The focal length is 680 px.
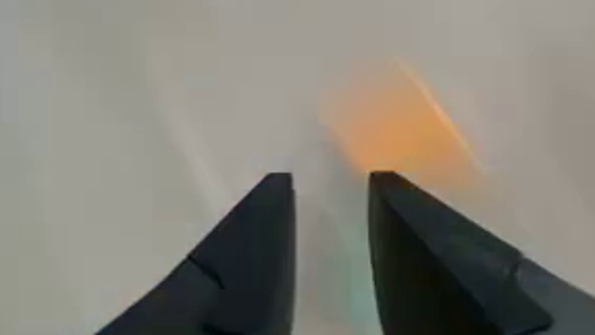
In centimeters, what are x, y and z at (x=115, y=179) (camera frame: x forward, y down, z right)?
(22.9, 0.4, -6.1)

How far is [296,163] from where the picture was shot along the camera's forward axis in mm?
220

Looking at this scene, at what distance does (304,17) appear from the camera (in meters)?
0.22

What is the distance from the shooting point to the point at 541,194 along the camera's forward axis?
0.681 feet

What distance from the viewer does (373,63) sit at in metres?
0.22

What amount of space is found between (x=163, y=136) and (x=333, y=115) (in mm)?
58

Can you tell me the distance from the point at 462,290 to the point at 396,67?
155 millimetres

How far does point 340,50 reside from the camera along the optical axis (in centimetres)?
22.1

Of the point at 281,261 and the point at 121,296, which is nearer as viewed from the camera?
the point at 281,261

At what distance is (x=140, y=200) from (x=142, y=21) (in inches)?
2.44

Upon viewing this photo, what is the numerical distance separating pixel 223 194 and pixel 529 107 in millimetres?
100

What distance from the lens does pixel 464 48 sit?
0.21 m

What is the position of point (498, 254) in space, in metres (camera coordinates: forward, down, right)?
(0.078, 0.010, 0.022)

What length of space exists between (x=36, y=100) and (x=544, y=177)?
17.1 centimetres

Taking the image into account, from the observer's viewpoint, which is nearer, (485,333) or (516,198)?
(485,333)

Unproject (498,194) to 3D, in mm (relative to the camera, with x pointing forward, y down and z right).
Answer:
(209, 8, 61)

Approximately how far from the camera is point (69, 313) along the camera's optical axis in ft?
0.74

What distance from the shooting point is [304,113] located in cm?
22.1

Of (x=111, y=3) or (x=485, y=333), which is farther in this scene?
(x=111, y=3)

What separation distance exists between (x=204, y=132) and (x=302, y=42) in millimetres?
44

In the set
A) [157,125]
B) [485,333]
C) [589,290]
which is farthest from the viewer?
[157,125]

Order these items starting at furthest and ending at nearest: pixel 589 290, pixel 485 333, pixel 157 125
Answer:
pixel 157 125 > pixel 589 290 > pixel 485 333

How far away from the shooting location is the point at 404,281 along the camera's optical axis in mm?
87
